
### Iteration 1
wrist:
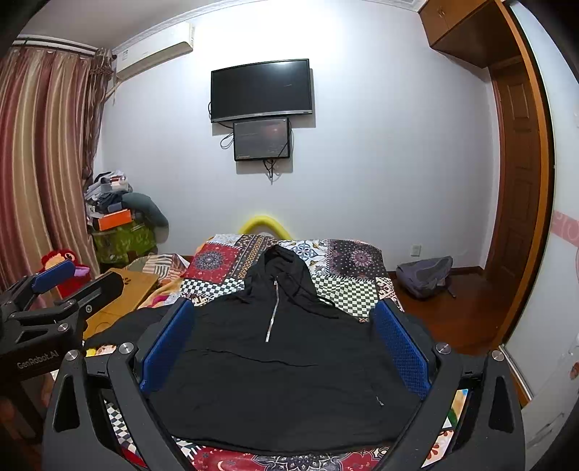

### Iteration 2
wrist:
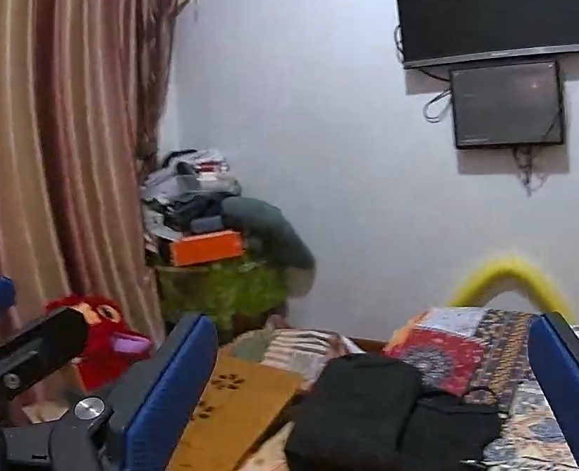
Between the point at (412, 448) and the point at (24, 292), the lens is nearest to the point at (412, 448).
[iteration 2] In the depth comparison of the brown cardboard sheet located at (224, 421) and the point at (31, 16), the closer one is the brown cardboard sheet located at (224, 421).
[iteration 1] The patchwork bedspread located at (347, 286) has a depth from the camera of 0.72 m.
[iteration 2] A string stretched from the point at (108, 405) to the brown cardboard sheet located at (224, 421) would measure 0.83 m.
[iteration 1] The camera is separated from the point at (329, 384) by 0.32 m.
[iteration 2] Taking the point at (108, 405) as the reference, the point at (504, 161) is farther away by 1.25 m.
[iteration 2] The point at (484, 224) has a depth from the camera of 1.44 m.
